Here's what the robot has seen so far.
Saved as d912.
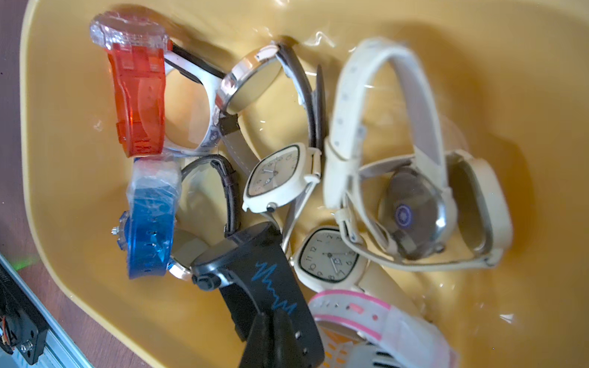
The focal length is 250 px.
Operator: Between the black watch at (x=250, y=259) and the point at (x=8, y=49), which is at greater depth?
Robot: point at (x=8, y=49)
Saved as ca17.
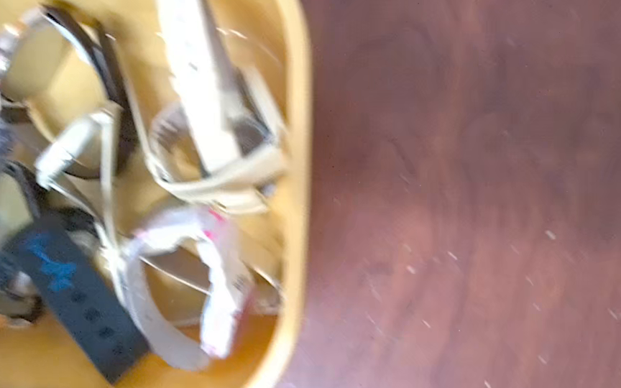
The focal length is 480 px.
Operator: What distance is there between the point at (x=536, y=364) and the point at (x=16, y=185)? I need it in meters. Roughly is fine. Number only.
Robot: 0.24
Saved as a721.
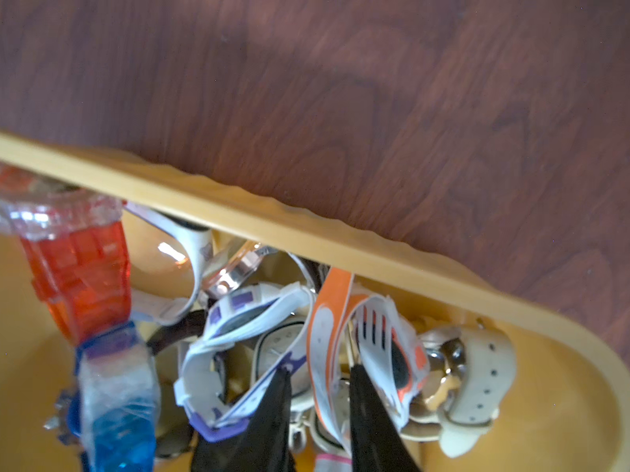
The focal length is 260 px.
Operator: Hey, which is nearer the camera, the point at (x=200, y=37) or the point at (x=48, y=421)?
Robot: point at (x=200, y=37)
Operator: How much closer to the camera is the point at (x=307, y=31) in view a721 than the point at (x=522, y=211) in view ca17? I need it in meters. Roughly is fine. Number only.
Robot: 0.10
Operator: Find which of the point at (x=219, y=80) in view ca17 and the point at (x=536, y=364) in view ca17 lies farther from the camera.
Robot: point at (x=536, y=364) in view ca17
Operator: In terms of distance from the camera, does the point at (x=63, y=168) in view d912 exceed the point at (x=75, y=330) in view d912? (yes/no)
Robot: No.
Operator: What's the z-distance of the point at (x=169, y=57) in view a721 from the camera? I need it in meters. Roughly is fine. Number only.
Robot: 0.11
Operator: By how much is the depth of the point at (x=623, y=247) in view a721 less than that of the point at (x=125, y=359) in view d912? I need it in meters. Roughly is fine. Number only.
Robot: 0.12
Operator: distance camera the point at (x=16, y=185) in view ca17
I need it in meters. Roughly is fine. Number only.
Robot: 0.21
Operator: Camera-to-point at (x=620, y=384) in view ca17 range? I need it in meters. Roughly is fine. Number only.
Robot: 0.20
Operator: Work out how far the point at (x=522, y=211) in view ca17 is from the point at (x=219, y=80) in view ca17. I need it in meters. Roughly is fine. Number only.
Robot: 0.13
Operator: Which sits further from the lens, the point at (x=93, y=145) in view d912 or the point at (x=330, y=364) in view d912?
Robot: point at (x=93, y=145) in view d912
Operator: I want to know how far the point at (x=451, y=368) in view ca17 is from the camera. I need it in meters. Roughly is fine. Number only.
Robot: 0.21
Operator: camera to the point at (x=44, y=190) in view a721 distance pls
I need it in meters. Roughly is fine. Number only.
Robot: 0.09
